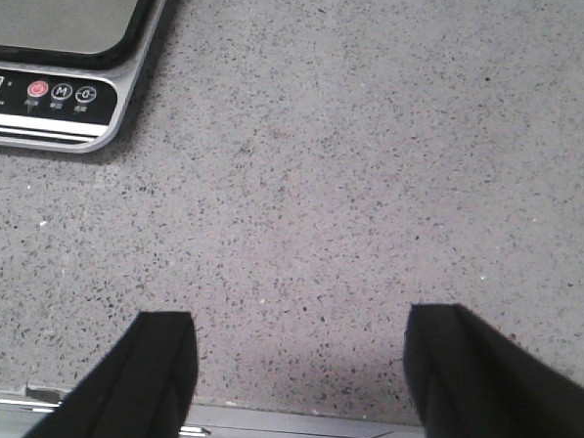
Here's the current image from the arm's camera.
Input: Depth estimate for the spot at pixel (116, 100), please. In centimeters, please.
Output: 28.1 centimeters
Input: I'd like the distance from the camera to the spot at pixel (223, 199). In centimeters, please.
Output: 27.6 centimeters
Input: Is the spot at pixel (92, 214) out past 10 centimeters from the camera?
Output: Yes
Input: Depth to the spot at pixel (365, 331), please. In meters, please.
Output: 0.243 meters
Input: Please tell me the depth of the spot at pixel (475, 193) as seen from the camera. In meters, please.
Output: 0.281 meters
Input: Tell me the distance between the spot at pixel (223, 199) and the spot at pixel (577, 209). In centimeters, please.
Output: 20.2 centimeters
